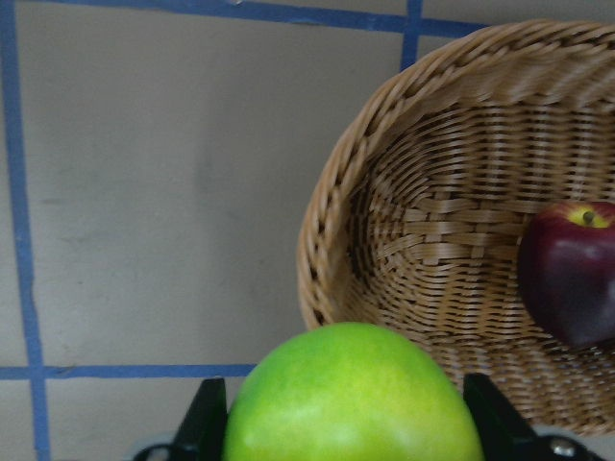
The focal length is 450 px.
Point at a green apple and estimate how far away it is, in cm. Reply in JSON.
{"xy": [349, 391], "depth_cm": 11.9}
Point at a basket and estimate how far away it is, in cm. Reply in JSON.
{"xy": [494, 130], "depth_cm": 28.9}
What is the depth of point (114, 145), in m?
0.271
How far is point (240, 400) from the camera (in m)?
0.136
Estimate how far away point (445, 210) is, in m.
0.298
